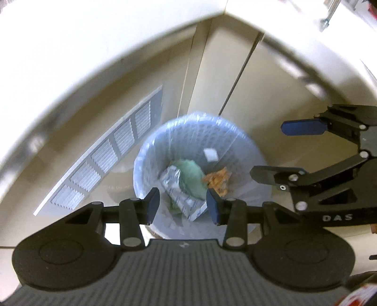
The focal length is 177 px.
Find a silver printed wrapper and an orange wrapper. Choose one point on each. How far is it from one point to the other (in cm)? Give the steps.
Silver printed wrapper: pixel (181, 200), depth ≈ 40.9 cm
Orange wrapper: pixel (219, 181), depth ≈ 40.2 cm
Offset across the image ≈ 10.0 cm
Depth offset = 40.9 - 40.2 = 0.7 cm
Distance = √(offset across the image² + depth offset²) = √(10.0² + 0.7²) = 10.0 cm
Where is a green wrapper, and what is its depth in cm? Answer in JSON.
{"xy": [192, 179], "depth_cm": 41.2}
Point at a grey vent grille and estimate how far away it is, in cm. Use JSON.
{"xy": [106, 153], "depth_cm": 21.2}
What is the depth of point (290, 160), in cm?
30.1
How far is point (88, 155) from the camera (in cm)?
18.0
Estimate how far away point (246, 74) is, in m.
0.24
